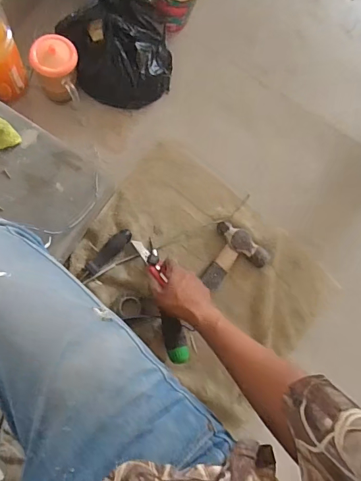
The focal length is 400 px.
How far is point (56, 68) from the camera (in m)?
0.67
